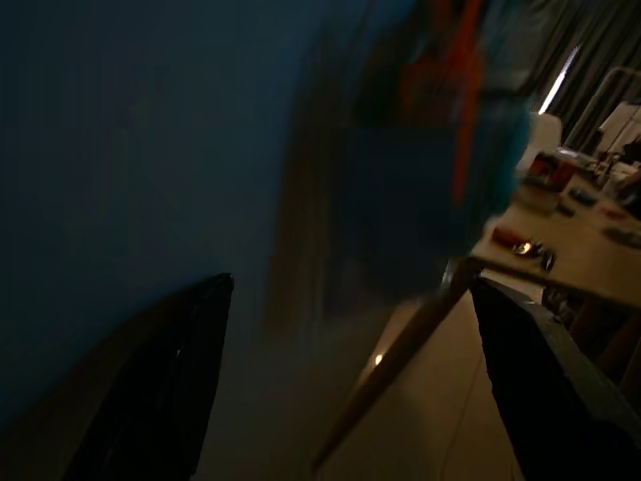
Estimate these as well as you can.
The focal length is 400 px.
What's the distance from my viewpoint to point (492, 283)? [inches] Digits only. 4.1
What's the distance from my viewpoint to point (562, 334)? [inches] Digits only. 3.1
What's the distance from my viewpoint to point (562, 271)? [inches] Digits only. 25.5
